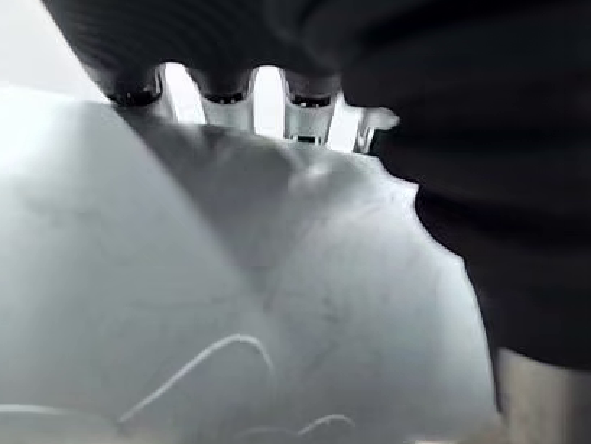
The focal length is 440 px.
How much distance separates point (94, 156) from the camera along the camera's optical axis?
0.264ft

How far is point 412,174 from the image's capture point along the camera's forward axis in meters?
0.062

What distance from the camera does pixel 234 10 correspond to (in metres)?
0.066

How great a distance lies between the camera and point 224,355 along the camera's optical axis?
8.0cm

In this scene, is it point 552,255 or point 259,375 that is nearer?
point 552,255

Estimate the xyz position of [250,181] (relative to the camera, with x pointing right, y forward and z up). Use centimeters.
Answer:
(-0.9, 8.9, 0.8)

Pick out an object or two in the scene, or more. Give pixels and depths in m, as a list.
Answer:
- cup [156,287]: 0.078 m

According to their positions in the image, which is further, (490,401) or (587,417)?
(490,401)

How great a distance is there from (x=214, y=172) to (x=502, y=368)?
6.3 cm

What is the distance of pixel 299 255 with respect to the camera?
0.088 metres

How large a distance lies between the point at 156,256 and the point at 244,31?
4.1 cm

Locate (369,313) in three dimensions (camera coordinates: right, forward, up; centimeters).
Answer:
(1.6, 9.2, -1.9)

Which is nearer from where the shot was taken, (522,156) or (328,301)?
(522,156)

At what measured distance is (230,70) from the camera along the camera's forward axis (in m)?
0.083

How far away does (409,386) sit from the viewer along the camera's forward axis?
0.096m

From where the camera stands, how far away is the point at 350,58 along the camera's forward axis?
0.059 meters

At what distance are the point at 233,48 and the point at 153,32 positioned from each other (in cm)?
1.3
